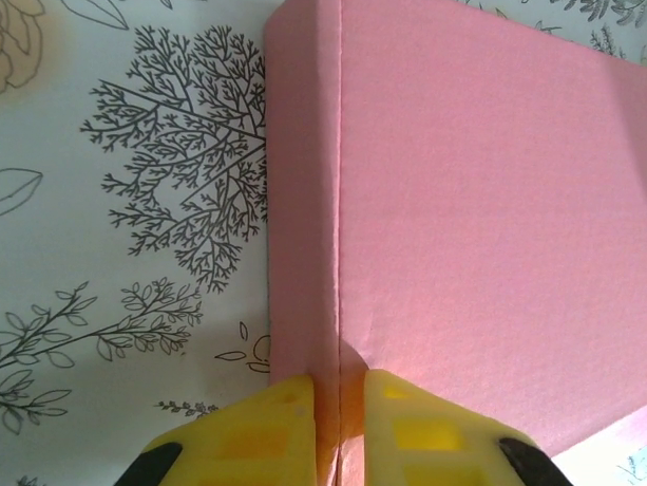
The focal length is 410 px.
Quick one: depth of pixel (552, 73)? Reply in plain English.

Along the camera's viewing axis, pixel (552, 73) is 13.5cm out.

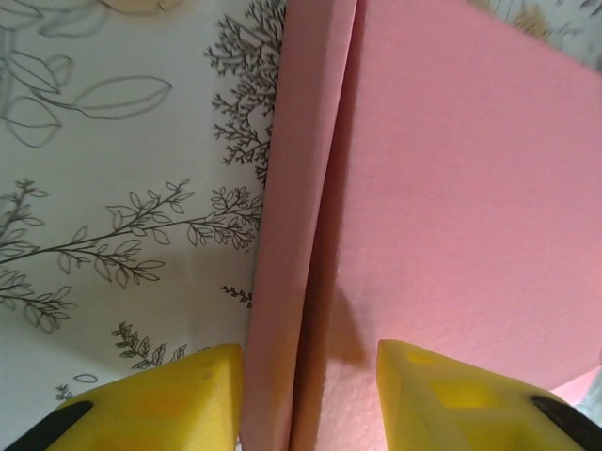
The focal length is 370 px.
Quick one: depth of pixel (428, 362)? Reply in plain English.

Along the camera's viewing axis, pixel (428, 362) is 7.8cm out.

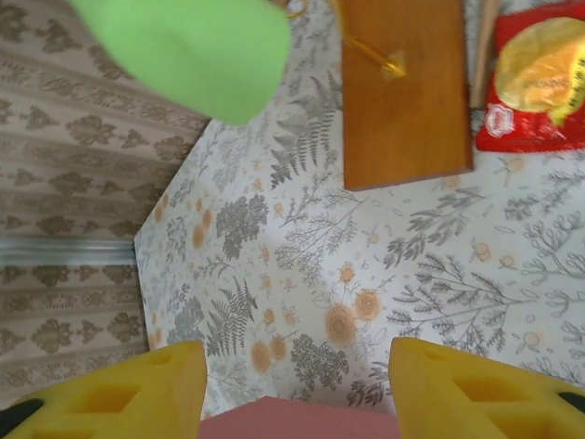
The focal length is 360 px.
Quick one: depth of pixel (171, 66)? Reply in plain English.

Along the camera's viewing axis, pixel (171, 66) is 19.4cm out.

